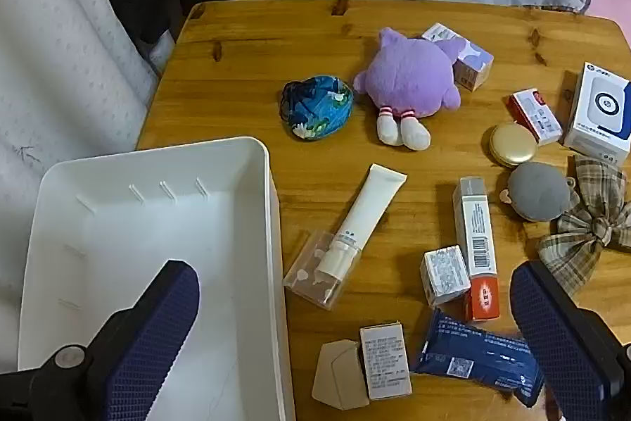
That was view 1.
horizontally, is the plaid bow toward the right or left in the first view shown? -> right
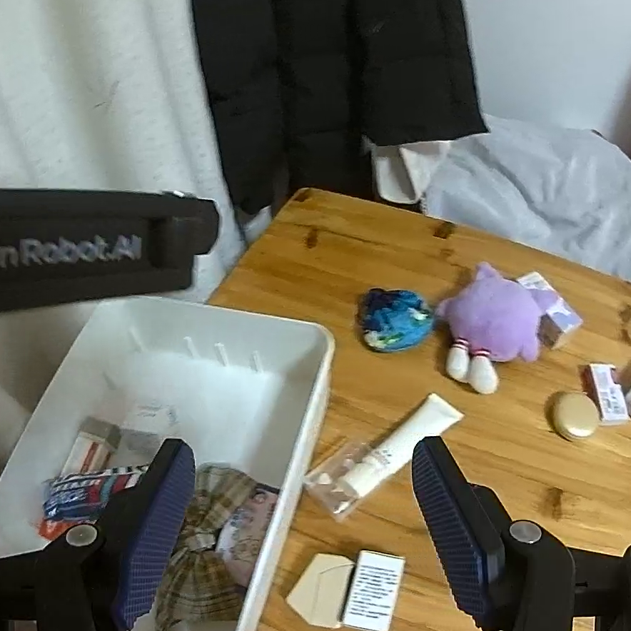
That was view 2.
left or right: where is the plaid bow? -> left
